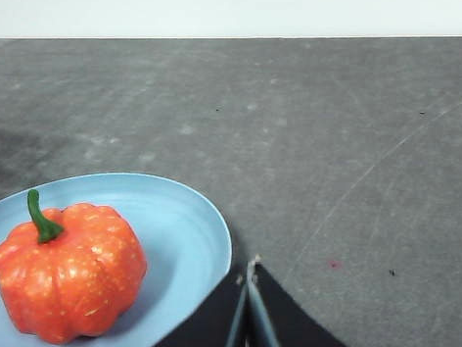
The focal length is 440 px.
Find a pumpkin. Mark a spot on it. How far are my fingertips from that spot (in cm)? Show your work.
Where the fingertips would meet: at (247, 274), depth ≈ 13.4 cm
Pumpkin: at (69, 271), depth ≈ 22.7 cm
Forward = object depth − fingertip depth = 22.7 − 13.4 = 9.3 cm
Right of the fingertips ≈ -9.1 cm
Down from the fingertips ≈ 1.6 cm
Distance = √(forward² + right² + down²) = √(9.3² + (-9.1)² + 1.6²) = 13.1 cm
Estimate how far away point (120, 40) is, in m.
0.764
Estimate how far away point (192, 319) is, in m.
0.093
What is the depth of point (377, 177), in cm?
37.7
